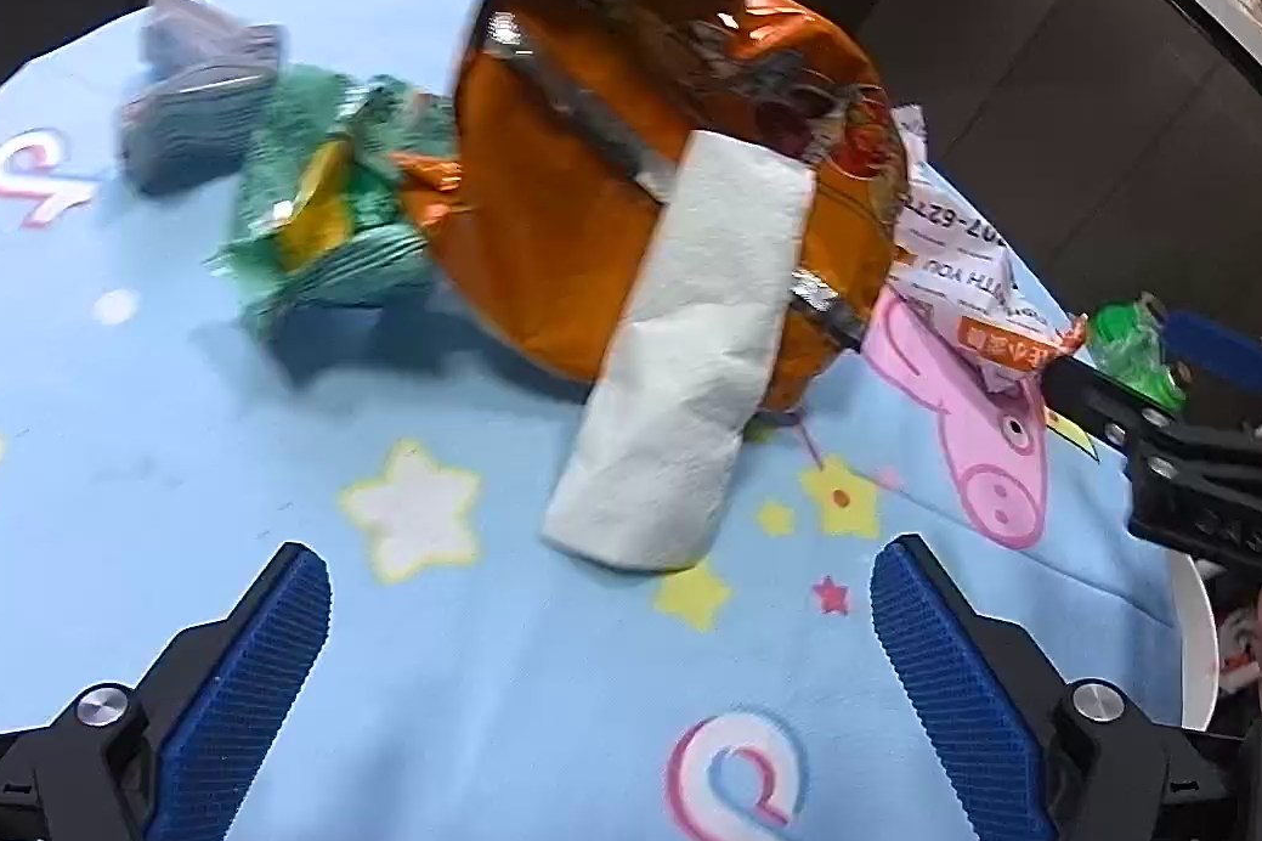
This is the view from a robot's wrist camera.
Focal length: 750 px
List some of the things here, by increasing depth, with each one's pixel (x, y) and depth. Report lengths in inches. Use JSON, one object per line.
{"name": "green plastic wrapper", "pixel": [321, 216], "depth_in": 7.3}
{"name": "white paper tissue", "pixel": [692, 350], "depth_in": 7.5}
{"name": "white paper wrapper", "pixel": [951, 265], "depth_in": 11.7}

